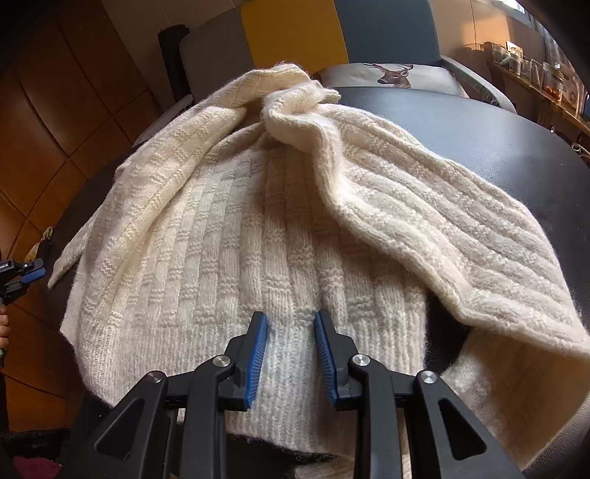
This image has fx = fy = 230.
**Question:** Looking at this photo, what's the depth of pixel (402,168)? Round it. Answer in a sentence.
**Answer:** The scene depth at pixel (402,168) is 16cm.

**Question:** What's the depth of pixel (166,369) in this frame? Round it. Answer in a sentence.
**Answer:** In this image, the depth of pixel (166,369) is roughly 13cm.

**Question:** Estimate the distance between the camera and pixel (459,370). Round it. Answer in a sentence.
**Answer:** Looking through the camera, pixel (459,370) is about 9cm away.

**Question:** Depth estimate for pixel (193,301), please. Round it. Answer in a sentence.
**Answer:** In this image, the depth of pixel (193,301) is roughly 16cm.

